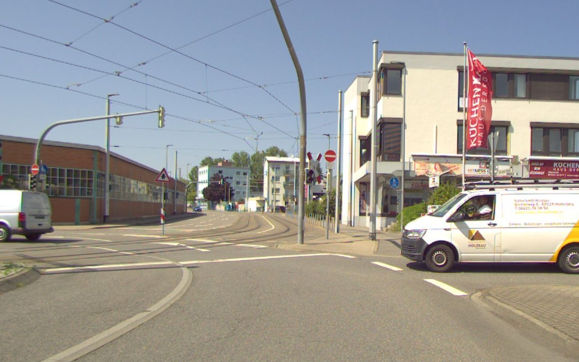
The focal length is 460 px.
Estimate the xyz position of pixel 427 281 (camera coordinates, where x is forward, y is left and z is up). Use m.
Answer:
(8.72, -2.72, -1.90)

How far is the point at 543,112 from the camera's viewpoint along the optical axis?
97.4 feet

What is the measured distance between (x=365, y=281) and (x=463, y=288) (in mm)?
1832

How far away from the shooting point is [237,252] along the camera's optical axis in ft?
45.7

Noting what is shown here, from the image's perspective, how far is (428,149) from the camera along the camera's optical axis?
27.3 meters

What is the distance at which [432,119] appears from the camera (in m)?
30.0

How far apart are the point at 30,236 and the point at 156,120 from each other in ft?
31.1

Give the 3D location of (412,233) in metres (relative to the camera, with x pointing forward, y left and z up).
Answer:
(10.85, -3.01, -1.23)

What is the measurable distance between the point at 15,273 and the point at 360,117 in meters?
31.9

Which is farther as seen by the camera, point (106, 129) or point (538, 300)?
point (106, 129)

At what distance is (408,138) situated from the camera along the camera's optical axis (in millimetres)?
29961

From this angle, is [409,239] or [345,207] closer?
[409,239]

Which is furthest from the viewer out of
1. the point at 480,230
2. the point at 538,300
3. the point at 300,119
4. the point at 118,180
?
the point at 118,180

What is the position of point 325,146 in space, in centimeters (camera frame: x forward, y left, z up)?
(2273, -181, 160)

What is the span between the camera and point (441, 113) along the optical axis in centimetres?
2996

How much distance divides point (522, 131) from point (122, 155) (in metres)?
34.1

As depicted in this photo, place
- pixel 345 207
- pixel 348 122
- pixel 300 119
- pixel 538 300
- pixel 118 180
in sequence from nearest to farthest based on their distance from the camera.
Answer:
pixel 538 300
pixel 300 119
pixel 348 122
pixel 345 207
pixel 118 180

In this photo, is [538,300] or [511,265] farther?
[511,265]

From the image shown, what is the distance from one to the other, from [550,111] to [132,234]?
88.4ft

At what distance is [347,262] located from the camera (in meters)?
11.3

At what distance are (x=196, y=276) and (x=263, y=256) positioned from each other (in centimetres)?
381

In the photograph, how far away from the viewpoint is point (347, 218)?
1460 inches

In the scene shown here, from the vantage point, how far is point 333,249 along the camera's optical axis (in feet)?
47.8
